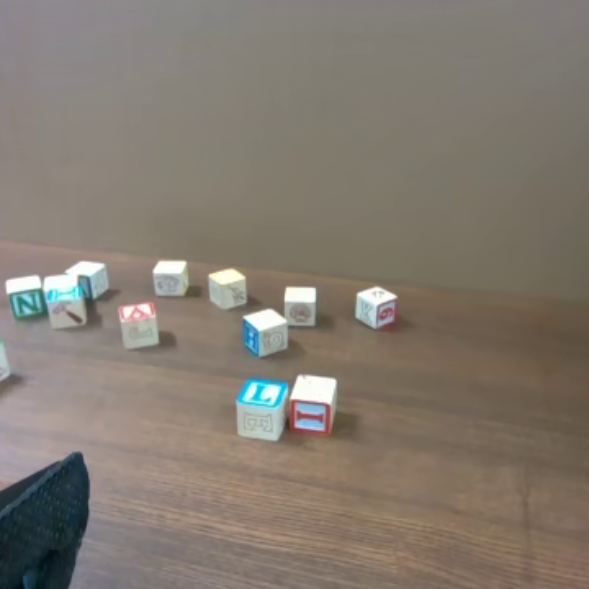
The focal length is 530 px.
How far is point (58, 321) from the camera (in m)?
0.508
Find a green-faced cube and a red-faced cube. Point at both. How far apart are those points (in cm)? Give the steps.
Green-faced cube: at (25, 292), depth ≈ 51.1 cm
Red-faced cube: at (311, 411), depth ≈ 37.9 cm
Offset in the image plane ≈ 29.8 cm
Depth offset = 51.1 - 37.9 = 13.2 cm
Total distance = √(offset in the image plane² + depth offset²) = √(29.8² + 13.2²) = 32.6 cm
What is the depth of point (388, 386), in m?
0.445
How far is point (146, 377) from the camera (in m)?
0.440
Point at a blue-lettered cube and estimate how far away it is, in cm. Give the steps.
Position in the image: (264, 328)
Edges: (265, 310), (265, 355)
Apparent size = 355 - 310 = 45 px
Physical size ≈ 4.1 cm
Depth = focal length × physical size / apparent size = 530 × 4.1 / 45 = 48.3 cm
